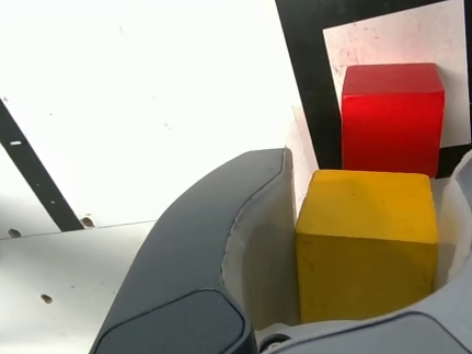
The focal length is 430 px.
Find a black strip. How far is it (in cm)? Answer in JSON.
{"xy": [61, 216], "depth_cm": 28.7}
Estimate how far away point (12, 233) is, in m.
0.305
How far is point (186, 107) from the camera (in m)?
0.228
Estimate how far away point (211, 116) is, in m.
0.228
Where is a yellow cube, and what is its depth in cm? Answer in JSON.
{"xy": [366, 240], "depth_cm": 11.7}
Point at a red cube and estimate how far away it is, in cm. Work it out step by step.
Position in the image: (393, 103)
Edge pixels: (342, 120), (442, 120)
Span in pixels = 442 - 342 = 100 px
Physical span ≈ 3.9 cm
Distance from the camera = focal length · physical span / span in pixels = 430 · 3.9 / 100 = 16.8 cm
